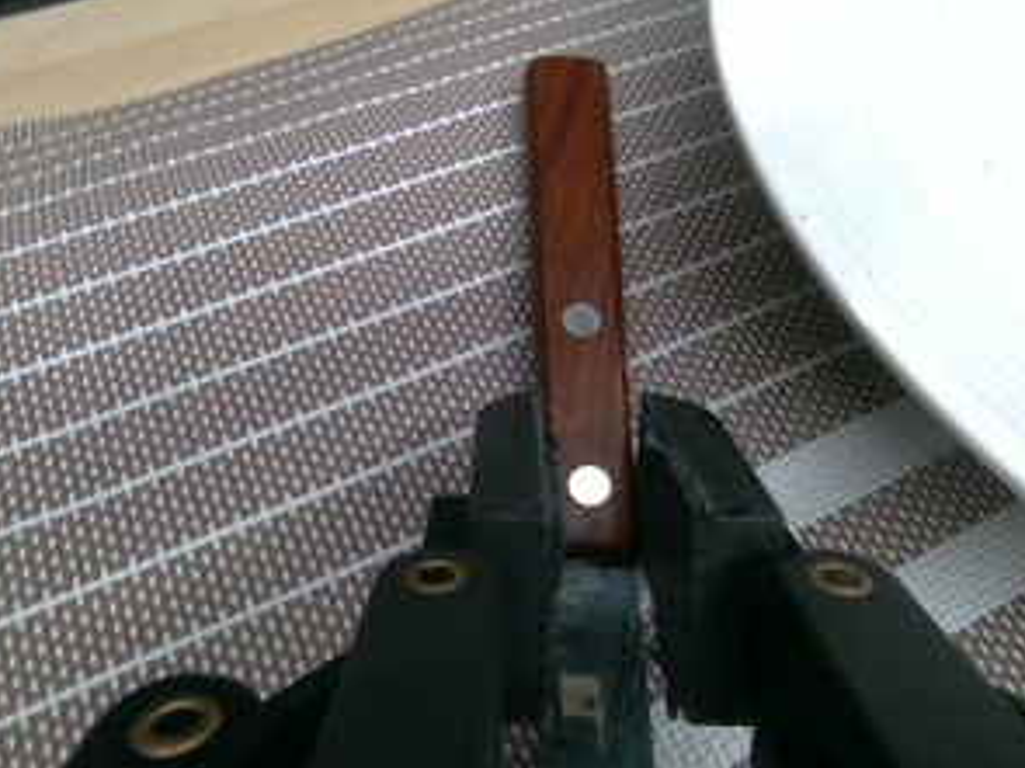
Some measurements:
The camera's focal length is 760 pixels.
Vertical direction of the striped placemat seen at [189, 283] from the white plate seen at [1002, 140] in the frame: down
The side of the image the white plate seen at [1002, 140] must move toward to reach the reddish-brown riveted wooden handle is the left.
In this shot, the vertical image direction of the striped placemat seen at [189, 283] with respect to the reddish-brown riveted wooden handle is down.
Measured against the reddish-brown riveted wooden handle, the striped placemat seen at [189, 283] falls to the left in the image.
